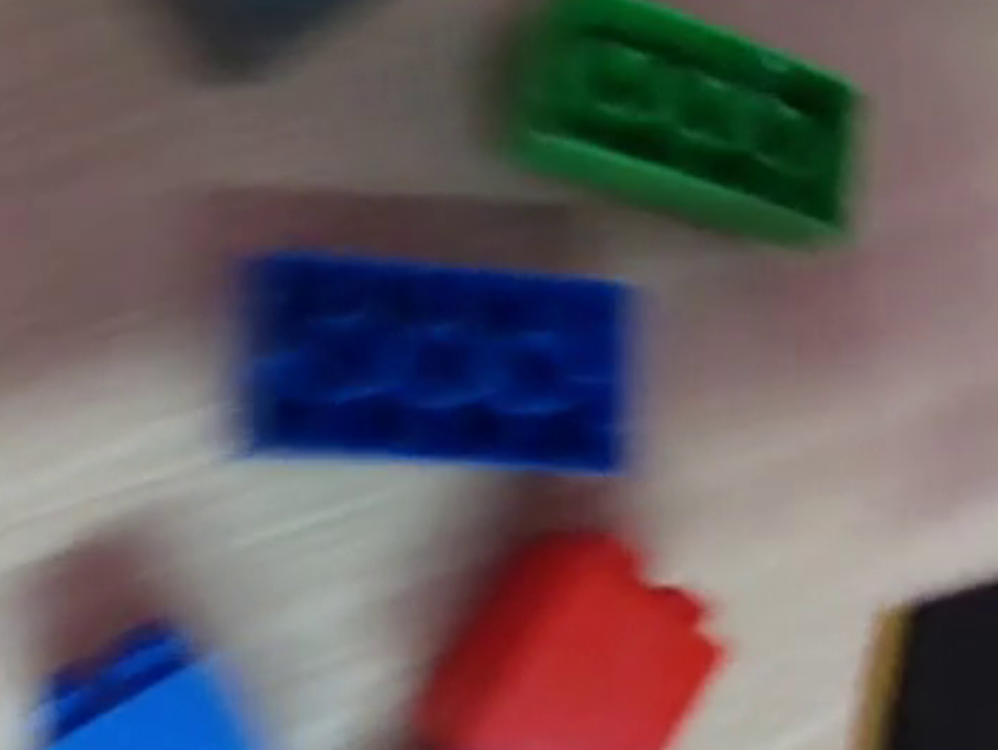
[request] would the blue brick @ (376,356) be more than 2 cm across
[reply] Yep.
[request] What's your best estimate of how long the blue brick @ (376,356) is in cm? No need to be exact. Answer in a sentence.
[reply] In the real world, the longest dimension of the blue brick @ (376,356) is about 6 cm.
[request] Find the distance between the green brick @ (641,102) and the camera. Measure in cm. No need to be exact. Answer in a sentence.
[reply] The camera sees the green brick @ (641,102) at a depth of 19 cm.
